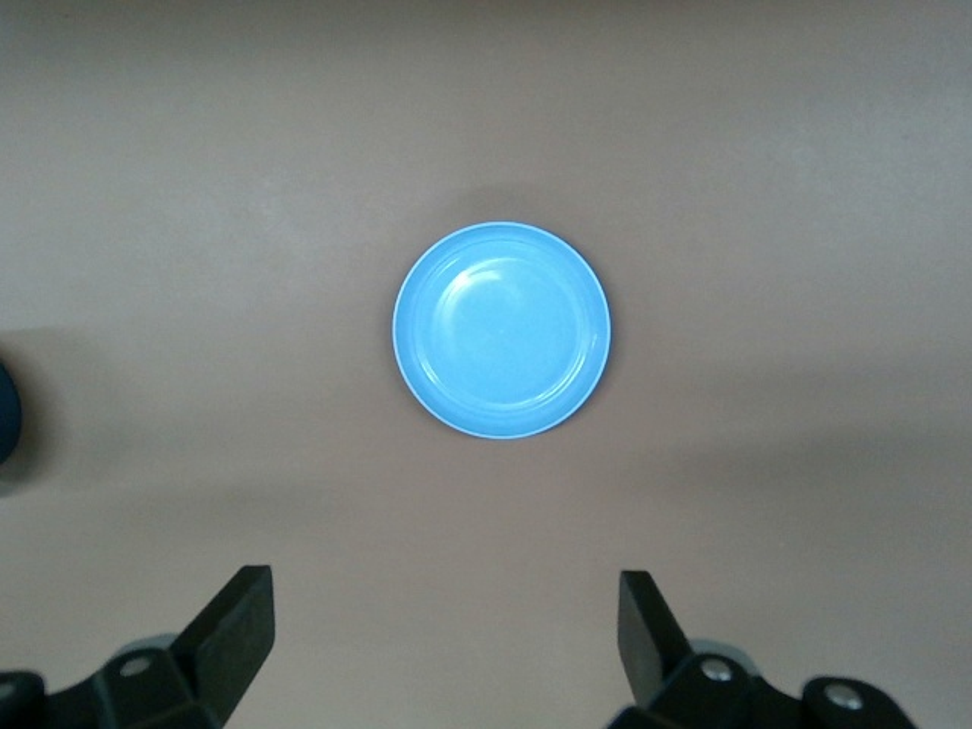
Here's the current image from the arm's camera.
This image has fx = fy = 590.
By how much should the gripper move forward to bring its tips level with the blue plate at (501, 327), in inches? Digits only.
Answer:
15.8
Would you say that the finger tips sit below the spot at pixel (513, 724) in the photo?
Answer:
no
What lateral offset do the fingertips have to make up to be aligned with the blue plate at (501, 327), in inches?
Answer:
1.0 to the right
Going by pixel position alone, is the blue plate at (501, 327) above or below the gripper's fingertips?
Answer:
above
